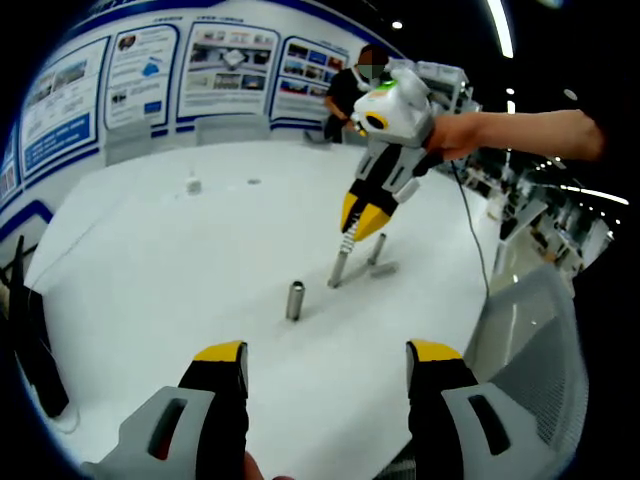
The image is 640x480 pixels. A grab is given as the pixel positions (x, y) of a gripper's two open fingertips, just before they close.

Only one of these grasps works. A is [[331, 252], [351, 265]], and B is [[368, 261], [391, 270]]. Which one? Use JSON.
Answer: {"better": "A", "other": "misses"}

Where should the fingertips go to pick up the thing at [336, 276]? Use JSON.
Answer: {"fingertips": [[330, 253], [356, 262]]}

